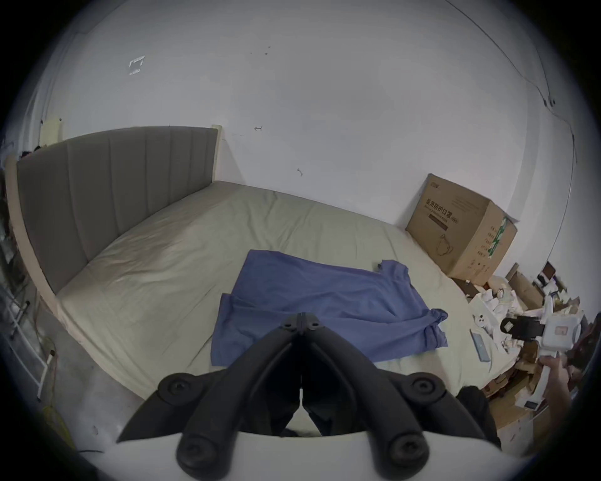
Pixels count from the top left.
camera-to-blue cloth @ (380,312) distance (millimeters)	424
